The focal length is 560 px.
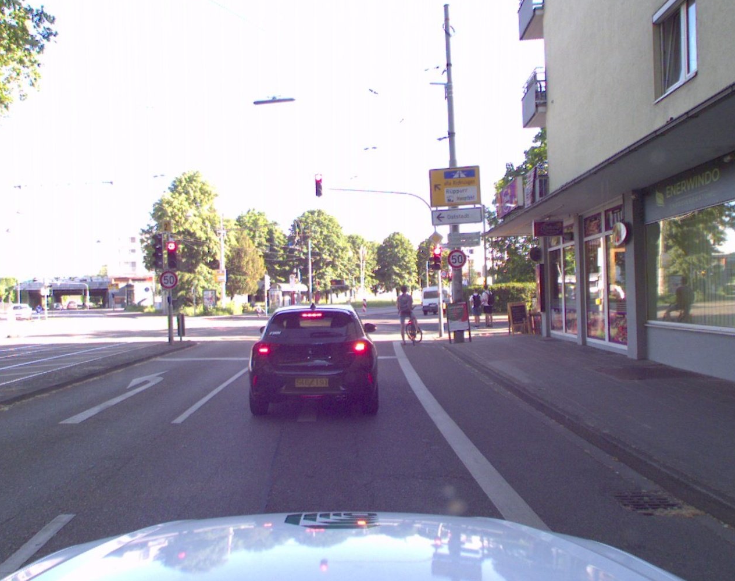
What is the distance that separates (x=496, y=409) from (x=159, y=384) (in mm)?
5906

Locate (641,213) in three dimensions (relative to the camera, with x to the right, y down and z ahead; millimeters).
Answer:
(5058, -1400, 11018)

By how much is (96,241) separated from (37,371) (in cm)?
5143

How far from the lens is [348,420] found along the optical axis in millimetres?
6957

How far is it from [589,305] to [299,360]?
9324 millimetres

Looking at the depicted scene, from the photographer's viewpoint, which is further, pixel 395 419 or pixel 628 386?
pixel 628 386

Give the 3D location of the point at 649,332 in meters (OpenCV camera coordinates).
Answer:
(5.15, 0.77, 10.88)

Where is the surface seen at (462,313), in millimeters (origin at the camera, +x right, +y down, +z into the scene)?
(6181, 1567, 38417)

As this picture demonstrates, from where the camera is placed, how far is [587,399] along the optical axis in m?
7.52

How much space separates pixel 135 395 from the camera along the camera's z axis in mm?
8689

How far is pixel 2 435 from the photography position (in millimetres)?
6080

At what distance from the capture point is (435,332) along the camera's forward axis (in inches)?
914

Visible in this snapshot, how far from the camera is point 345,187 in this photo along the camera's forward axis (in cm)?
2114

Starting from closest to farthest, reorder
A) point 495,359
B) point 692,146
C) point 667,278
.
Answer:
point 692,146 → point 667,278 → point 495,359

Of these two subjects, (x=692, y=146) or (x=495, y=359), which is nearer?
(x=692, y=146)

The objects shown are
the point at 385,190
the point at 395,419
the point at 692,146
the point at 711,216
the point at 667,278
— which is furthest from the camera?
the point at 385,190

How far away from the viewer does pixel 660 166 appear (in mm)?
9045

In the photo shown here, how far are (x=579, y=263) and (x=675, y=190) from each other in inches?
175

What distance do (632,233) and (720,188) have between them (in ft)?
8.48

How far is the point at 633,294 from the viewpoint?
1112 centimetres

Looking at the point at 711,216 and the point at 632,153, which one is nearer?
the point at 632,153

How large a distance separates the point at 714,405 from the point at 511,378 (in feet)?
10.5

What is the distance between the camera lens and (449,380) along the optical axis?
10.2 metres
